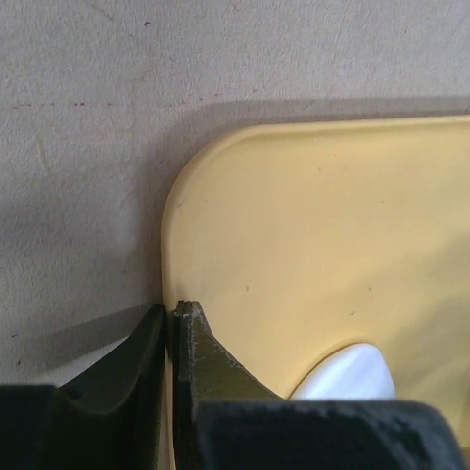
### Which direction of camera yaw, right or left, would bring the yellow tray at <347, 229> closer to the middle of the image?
right

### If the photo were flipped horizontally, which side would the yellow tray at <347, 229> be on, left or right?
left

